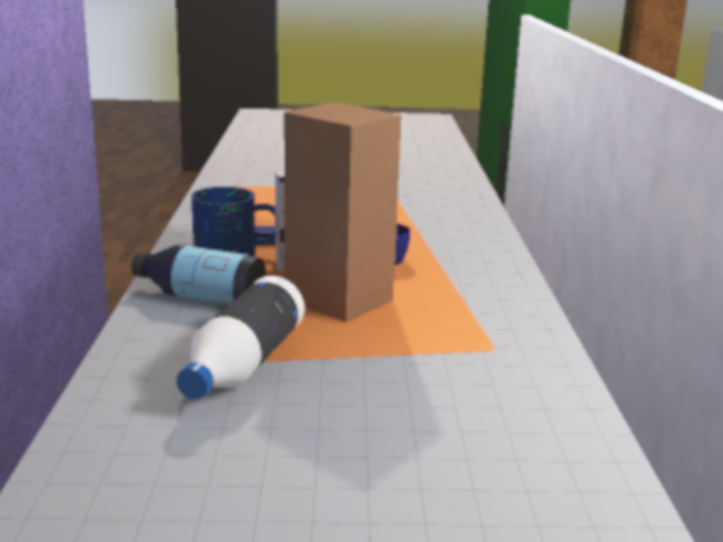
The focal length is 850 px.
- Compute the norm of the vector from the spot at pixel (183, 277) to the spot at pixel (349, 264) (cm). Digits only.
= 19.0
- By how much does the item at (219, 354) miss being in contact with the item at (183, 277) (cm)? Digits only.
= 2.6
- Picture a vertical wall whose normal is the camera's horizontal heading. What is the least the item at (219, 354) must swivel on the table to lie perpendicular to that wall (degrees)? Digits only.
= 18
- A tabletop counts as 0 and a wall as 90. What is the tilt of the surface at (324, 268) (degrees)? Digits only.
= 90
